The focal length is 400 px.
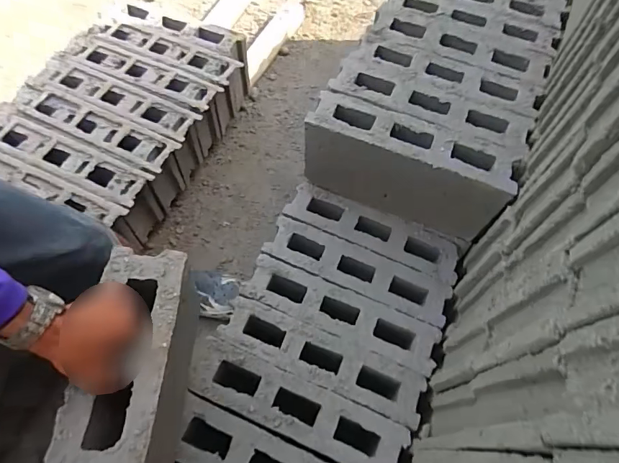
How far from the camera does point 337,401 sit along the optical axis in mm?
710

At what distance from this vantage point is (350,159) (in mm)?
796

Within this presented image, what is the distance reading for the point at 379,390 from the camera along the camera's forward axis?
732 mm

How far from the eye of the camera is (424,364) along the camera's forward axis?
755 mm

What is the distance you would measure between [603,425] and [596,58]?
1.677 feet

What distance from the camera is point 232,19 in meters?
1.611

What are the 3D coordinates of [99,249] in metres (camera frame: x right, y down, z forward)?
(-0.284, 0.024, 0.544)

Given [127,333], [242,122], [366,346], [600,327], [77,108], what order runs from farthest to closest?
1. [242,122]
2. [77,108]
3. [366,346]
4. [127,333]
5. [600,327]

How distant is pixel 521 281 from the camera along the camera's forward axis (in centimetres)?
57.3

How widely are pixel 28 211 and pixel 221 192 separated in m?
0.709

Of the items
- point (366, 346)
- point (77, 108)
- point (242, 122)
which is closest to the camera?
point (366, 346)

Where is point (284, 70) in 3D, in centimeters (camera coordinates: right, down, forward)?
(-9.0, -58.3, 145.1)

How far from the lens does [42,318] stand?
15.04 inches

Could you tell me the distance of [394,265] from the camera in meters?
0.859

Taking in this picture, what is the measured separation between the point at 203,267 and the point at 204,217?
15.6 centimetres

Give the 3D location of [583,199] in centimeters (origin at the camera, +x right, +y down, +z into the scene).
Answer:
(30.6, -3.6, 44.9)

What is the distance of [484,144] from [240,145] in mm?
762

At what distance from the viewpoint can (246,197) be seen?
1.176 meters

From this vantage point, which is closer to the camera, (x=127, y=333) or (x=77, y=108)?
(x=127, y=333)

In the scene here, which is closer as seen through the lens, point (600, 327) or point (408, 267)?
point (600, 327)

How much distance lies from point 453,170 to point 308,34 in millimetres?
1110

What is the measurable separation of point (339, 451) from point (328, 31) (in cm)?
147.0

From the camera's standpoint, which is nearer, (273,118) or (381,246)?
(381,246)
